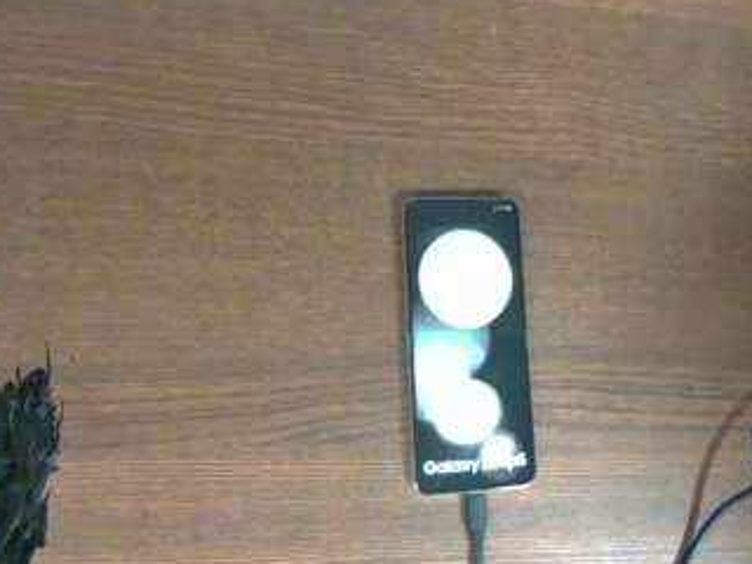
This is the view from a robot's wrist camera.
> If I'm looking through this camera, how far away is the phone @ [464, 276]? Reply in plain English.
From the viewpoint of this photo, the phone is 44.9 cm away.
> Work out how far left or right the phone is from the claw. Reply in plain English.
The TCP must translate sideways to align with the phone, by 2.5 cm to the right.
